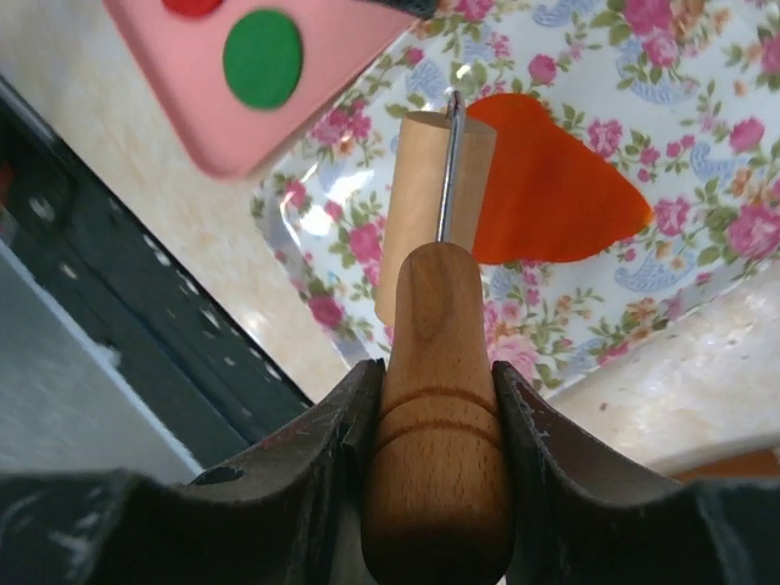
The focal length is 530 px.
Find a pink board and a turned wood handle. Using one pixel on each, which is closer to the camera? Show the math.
Pink board: at (230, 134), depth ≈ 36.2 cm
Turned wood handle: at (755, 463), depth ≈ 26.8 cm
Comparison: 26.8 < 36.2
Answer: turned wood handle
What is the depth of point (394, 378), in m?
0.12
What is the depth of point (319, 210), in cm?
34.7
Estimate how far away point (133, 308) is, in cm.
42.3
